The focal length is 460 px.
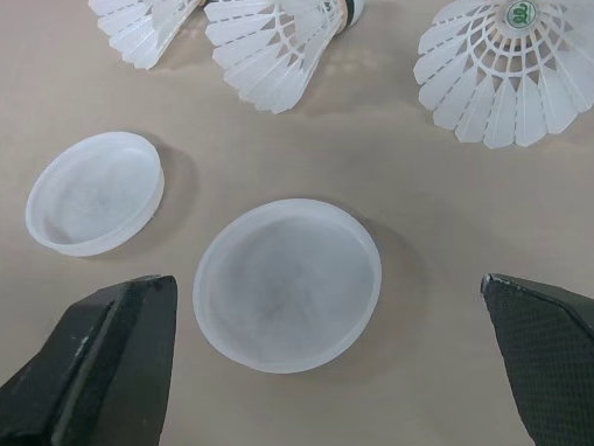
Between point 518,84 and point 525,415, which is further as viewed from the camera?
point 518,84

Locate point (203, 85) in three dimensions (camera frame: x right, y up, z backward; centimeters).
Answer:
(-4.9, 7.2, -24.3)

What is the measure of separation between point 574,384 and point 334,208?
0.11m

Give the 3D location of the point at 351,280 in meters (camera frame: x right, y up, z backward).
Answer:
(0.019, -0.020, -0.157)

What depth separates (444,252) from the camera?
0.15 metres

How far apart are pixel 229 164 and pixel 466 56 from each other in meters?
0.11

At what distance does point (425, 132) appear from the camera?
0.19 meters

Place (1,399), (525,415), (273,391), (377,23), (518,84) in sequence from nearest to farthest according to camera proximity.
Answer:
1. (1,399)
2. (525,415)
3. (273,391)
4. (518,84)
5. (377,23)

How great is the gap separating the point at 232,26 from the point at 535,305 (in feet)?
0.61

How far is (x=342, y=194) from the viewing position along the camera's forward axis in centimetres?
18.1

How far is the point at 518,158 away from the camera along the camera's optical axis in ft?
0.56

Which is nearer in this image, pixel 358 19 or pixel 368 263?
pixel 368 263

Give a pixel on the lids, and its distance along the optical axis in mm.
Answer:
(96, 192), 217 mm

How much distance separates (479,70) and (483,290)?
0.12 meters

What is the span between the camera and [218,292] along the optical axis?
16.5cm

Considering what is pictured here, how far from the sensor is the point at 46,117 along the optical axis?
0.867 ft

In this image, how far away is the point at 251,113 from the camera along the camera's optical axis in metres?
0.22

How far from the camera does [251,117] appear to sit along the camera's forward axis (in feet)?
0.72
